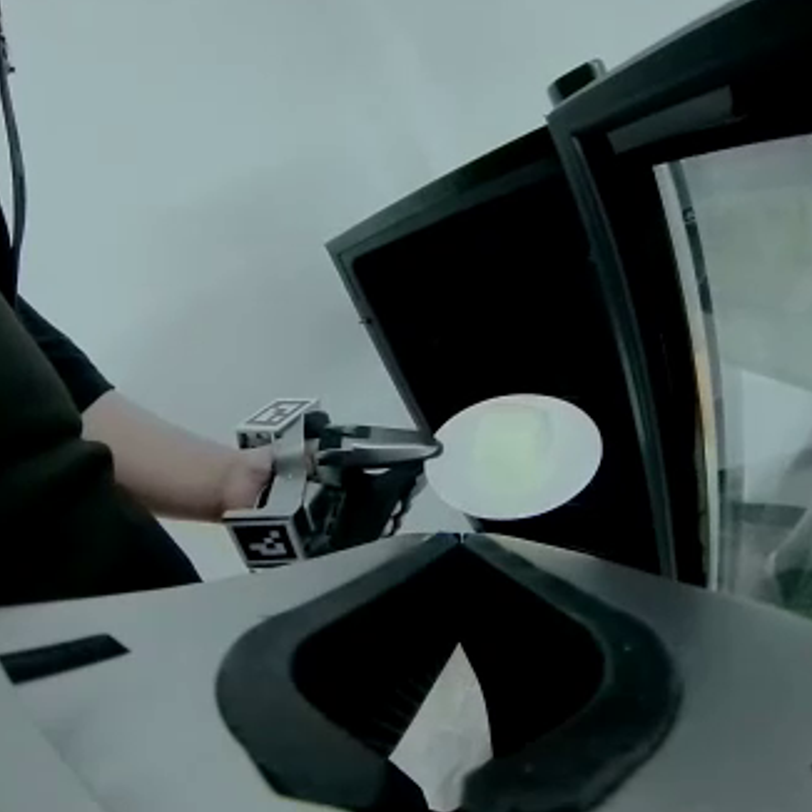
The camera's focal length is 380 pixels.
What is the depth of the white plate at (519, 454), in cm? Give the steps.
Physical span ~ 10.5 cm
Edges: (514, 397), (514, 519)
Span in the image = 519 - 397 = 122 px
Distance = focal length * physical span / span in the image = 380 * 10.5 / 122 = 32.7 cm
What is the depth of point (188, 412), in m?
0.614
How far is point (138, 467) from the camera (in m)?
0.253
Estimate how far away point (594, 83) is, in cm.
12.8
